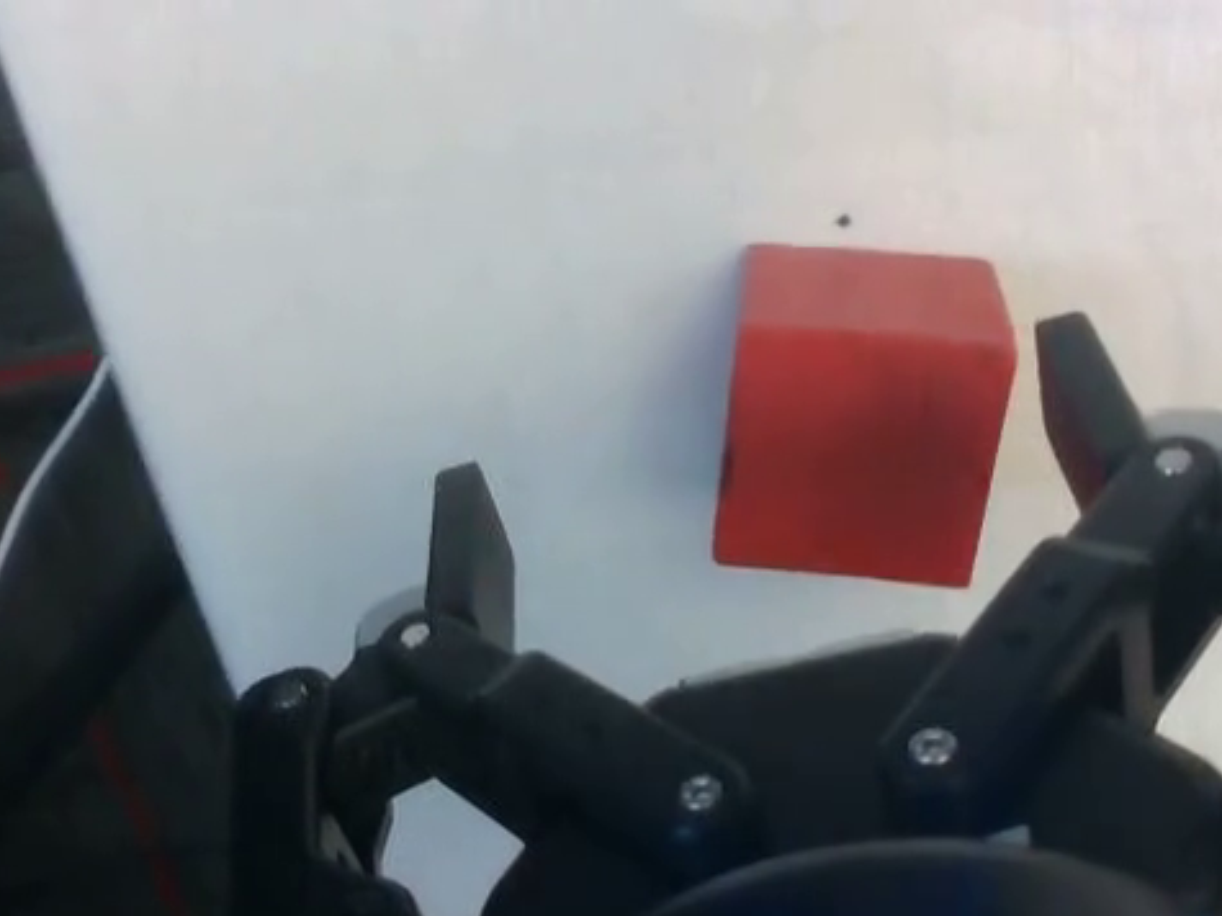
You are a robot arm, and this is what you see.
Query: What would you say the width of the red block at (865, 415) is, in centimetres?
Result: 4.8 cm
